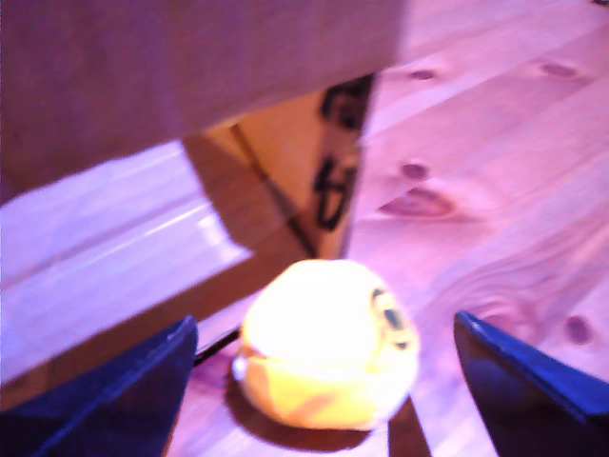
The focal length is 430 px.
(1) Estimate, in the real 3D scene, the distance from pixel (317, 80) to pixel (524, 296).
Solution: 131 millimetres.
(2) Work out how far pixel (157, 318) is from pixel (272, 159).
Solution: 76 millimetres.
(3) Which has more distance from the camera: pixel (157, 318) or pixel (272, 159)?
Solution: Pixel (272, 159).
